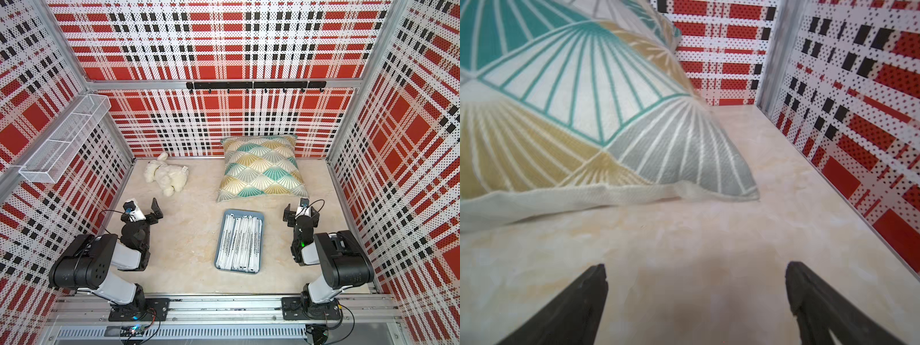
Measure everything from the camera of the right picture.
<question>how do i move the hand so it points straight at the pillow at pixel x=551, y=104, left/right and up/down
In inches, please.</question>
<answer>left 3.4, up 2.7</answer>
<question>What's the remaining forward stroke to the pillow at pixel x=551, y=104, in inches?</question>
<answer>2.2</answer>
